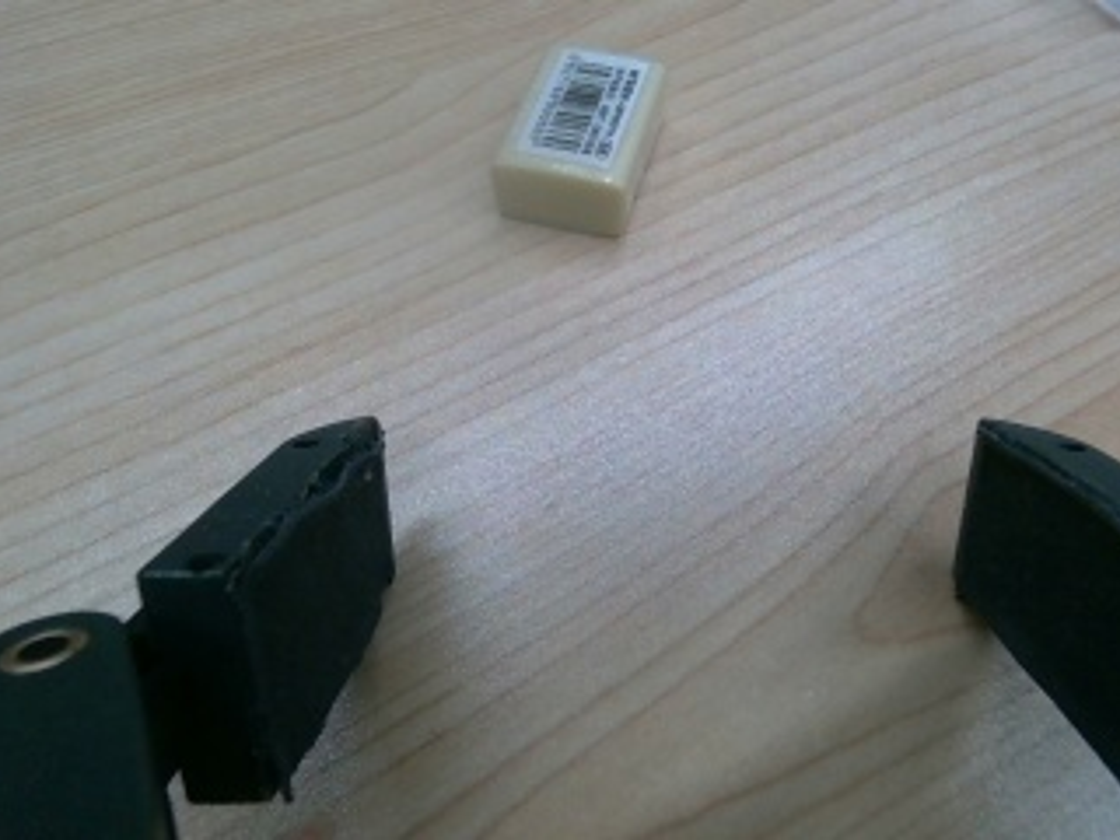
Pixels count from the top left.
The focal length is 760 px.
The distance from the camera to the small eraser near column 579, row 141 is 13 cm.
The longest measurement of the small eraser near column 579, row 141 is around 3 cm.
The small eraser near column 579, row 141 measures 2 cm across.
